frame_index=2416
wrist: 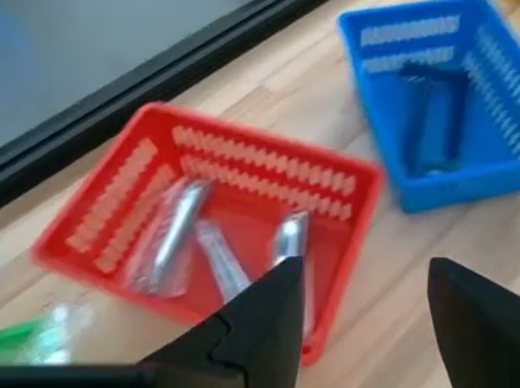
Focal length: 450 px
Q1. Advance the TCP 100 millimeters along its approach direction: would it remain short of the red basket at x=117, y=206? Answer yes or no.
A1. yes

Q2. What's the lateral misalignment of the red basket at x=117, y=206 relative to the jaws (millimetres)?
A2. left 134

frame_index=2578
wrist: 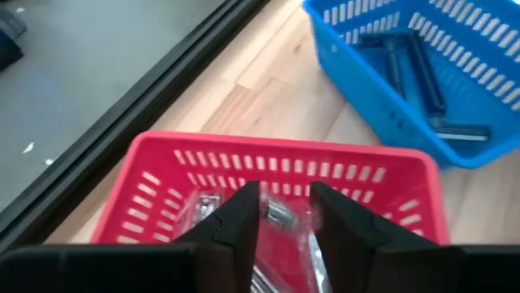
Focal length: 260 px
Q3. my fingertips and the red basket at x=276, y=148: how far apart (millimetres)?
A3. 31

